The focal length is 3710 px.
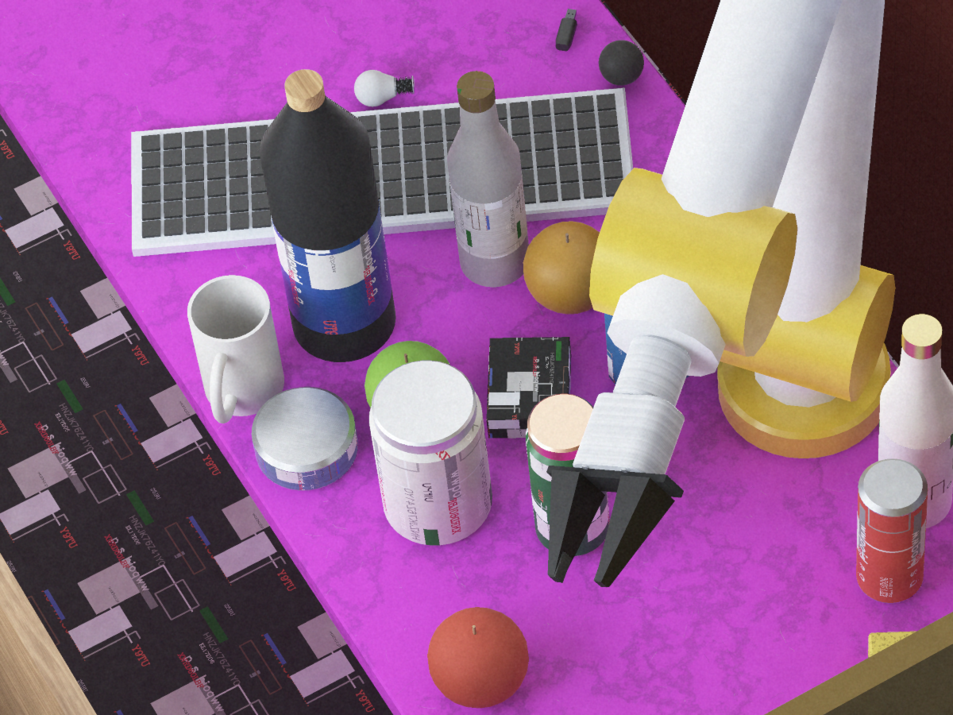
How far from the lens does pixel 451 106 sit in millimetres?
3239

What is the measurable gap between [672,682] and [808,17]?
59.1cm

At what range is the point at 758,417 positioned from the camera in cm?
300.0

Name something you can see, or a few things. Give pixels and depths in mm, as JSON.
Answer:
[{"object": "plug", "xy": [566, 31], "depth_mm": 3284}]

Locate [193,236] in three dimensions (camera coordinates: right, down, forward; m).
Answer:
(-0.243, -0.104, 3.176)

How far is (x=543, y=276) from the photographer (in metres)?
3.070

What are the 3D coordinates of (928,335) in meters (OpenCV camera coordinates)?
(0.341, -0.016, 2.795)

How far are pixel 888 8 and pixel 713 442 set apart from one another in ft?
2.117

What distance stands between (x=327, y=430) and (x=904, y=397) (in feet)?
1.593

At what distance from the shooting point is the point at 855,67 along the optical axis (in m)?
2.731

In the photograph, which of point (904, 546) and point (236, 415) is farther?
point (236, 415)

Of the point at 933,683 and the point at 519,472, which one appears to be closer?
the point at 933,683

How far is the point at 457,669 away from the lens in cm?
285.1

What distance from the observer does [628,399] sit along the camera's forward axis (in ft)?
8.445

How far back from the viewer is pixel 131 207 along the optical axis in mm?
3217

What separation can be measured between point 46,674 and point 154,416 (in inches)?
46.45

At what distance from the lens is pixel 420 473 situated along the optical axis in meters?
2.901

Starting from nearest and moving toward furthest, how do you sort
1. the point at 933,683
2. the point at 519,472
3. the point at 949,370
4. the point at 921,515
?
the point at 933,683 < the point at 921,515 < the point at 519,472 < the point at 949,370
